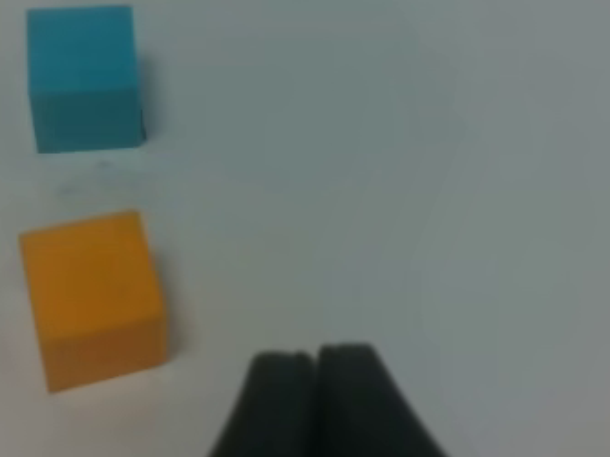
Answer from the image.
Is the gap between the fingertips and the blue cube at pixel (84, 68) smaller than 0.13 m? Reply YES or NO. Answer: NO
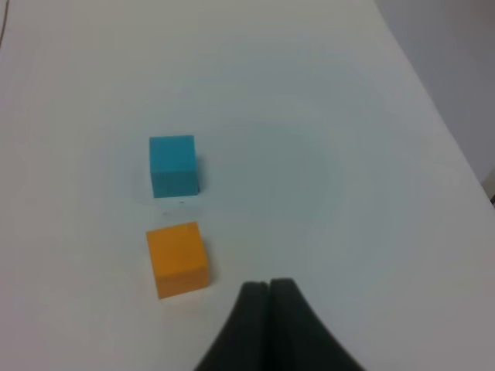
Is the gap between the fingertips and the small plain orange cube at pixel (179, 260) smaller than 0.37 m? Reply YES or NO. Answer: YES
